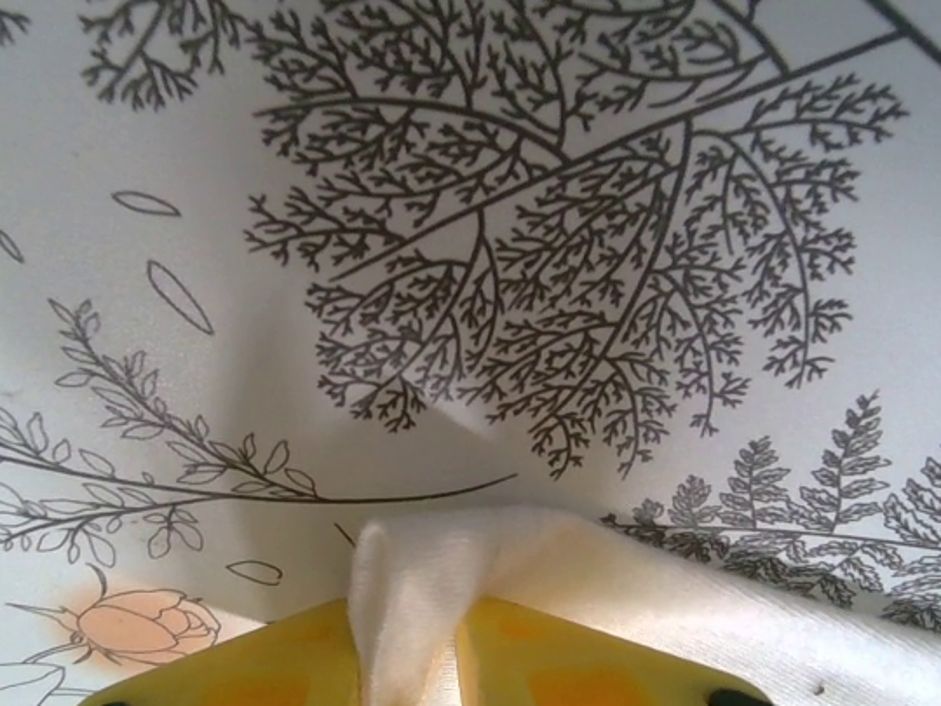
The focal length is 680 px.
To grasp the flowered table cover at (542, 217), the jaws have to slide right.
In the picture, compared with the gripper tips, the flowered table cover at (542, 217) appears higher.
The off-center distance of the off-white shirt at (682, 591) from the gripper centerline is 35 mm right.
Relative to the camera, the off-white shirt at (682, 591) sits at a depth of 90 mm.
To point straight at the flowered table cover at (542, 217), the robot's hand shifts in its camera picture up.
